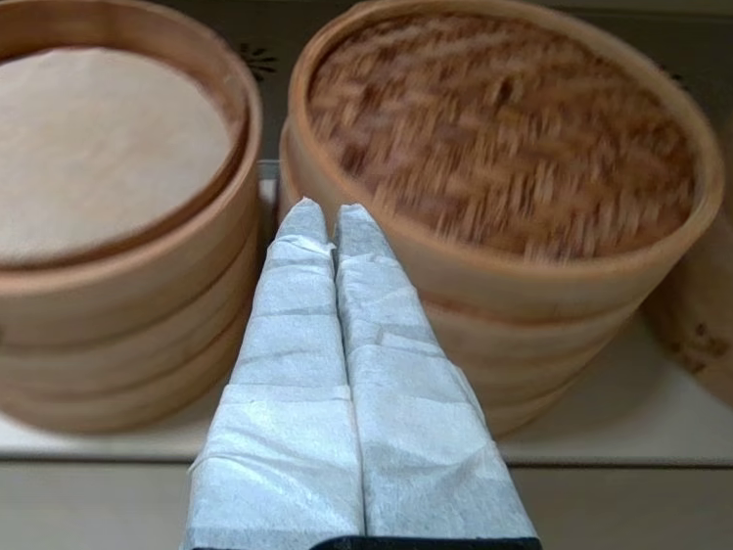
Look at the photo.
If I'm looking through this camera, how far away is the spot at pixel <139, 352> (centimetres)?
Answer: 40
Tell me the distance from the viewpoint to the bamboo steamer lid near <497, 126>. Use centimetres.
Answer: 41
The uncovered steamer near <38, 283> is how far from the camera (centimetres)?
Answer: 32
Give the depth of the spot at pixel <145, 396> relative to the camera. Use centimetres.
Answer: 45
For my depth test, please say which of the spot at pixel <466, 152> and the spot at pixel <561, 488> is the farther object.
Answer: spot at pixel <561, 488>
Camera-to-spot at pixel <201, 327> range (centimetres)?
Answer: 43
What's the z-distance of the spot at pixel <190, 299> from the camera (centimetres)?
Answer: 40
